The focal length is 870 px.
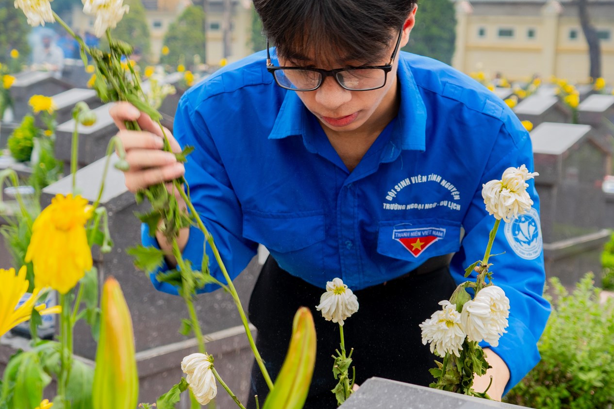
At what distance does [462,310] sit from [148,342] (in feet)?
7.83

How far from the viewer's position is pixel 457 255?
6.06 ft

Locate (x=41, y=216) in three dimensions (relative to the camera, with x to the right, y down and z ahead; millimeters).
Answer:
(-163, 7, 549)

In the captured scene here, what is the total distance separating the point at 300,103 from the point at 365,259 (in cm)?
36

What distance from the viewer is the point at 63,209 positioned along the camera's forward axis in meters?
0.54

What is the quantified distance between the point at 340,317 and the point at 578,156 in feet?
13.8

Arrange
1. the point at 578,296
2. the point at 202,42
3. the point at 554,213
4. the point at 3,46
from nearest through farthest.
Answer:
the point at 578,296 < the point at 554,213 < the point at 3,46 < the point at 202,42

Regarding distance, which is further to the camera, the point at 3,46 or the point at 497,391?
the point at 3,46

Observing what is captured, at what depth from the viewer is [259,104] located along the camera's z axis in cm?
171

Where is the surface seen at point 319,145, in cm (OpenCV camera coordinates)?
(3, -11, 169)

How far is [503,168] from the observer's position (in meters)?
1.60

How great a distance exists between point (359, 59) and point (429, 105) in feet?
1.51

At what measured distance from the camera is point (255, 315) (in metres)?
2.06

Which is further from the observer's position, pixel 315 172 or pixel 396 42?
pixel 315 172

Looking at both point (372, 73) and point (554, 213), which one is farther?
point (554, 213)

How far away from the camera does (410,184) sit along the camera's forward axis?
66.6 inches

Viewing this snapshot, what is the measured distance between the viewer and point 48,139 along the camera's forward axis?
556 cm

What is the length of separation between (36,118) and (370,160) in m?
7.69

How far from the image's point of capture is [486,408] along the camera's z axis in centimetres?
84

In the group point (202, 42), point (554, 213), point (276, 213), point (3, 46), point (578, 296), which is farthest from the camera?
point (202, 42)

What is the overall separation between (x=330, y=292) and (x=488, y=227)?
0.54 meters

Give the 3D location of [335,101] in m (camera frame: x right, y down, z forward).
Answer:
(0.04, -0.16, 1.31)

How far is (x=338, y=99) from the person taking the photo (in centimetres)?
131
